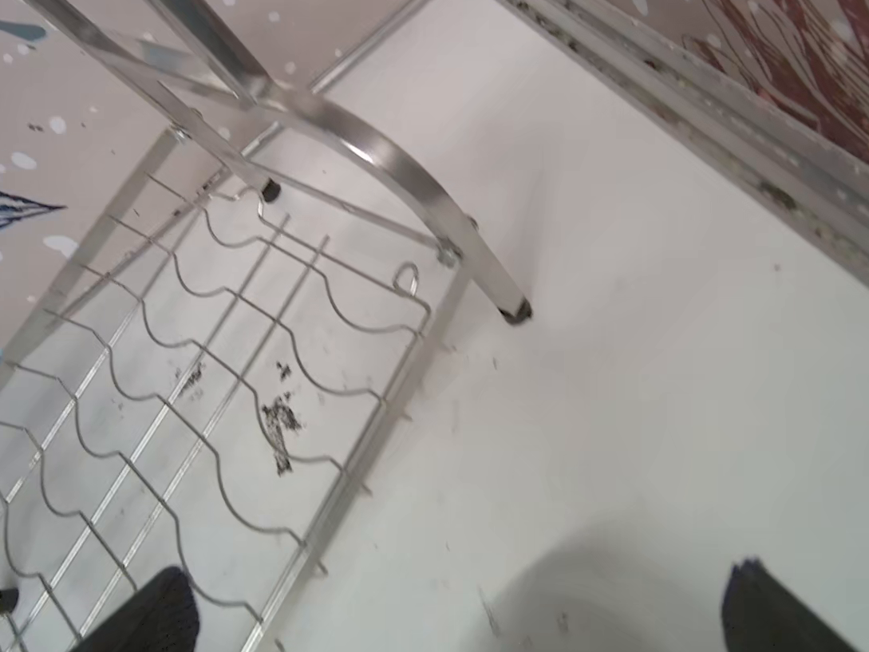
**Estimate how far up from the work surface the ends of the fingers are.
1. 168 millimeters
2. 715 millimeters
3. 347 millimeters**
1.

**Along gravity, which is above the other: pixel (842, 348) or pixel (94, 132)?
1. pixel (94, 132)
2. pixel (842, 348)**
1.

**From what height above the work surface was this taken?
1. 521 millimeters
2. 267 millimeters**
2.

